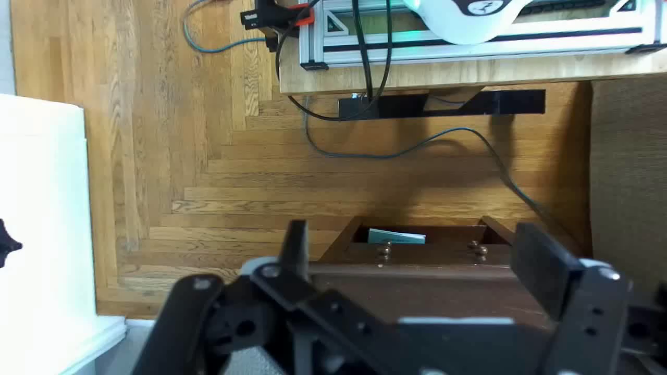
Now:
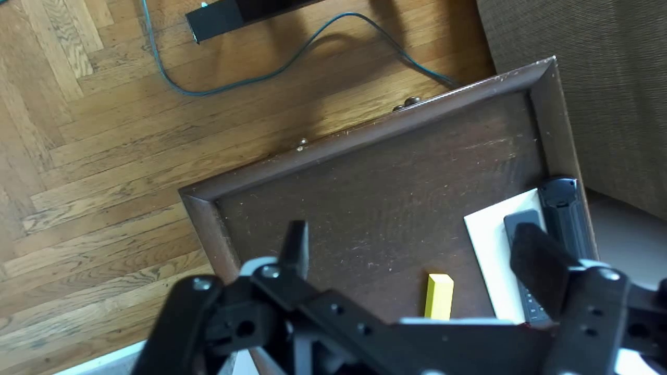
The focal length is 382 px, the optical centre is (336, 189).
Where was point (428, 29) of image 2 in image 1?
[536, 160]
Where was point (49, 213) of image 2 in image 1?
[191, 203]
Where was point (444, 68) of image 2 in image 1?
[540, 197]
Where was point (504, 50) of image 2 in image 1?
[600, 205]
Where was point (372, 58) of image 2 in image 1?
[476, 169]
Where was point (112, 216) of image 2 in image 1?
[231, 222]
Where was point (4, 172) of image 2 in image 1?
[175, 165]
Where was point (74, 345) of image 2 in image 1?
hidden
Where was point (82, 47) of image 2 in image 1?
[257, 95]
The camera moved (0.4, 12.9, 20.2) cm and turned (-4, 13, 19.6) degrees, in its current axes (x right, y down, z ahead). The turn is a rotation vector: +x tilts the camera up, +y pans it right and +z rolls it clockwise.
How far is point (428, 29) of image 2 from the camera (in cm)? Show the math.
In image 1: (536, 160)
Lens distortion: small
Corrected for the turn = (536, 160) rotated by (4, -13, -19.6) degrees = (415, 90)
Parallax in y = 90 - 29 = 61 px
Pixels from centre = 90 - 189 = -99 px
Depth = (focal length * move down - pixels from centre * move ahead) / parallax = (382 * 12.9 - (-99) * 20.2) / 61 = (4927.8 - (-1999.8)) / 61 = 6927.6 / 61 = 113.6 cm
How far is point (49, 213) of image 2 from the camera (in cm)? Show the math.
In image 1: (191, 203)
Lens distortion: small
Corrected for the turn = (191, 203) rotated by (4, -13, -19.6) degrees = (94, 246)
Parallax in x = 94 - 49 = 45 px
Pixels from centre = 94 - 336 = -242 px
Depth = (focal length * move right - pixels from centre * move ahead) / parallax = (382 * 0.4 - (-242) * 20.2) / 45 = (152.8 - (-4888.4)) / 45 = 5041.2 / 45 = 112.0 cm
